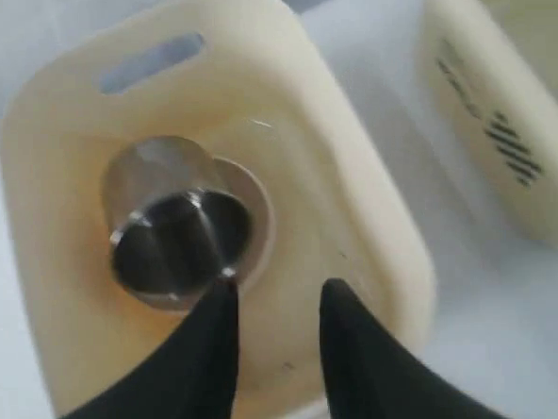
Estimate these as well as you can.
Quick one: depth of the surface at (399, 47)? 16.0 in
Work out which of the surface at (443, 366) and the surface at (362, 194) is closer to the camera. the surface at (362, 194)
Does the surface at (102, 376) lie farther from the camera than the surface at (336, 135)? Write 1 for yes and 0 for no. 0
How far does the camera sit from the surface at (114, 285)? 11.7 in
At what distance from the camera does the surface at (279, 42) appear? 11.0 in
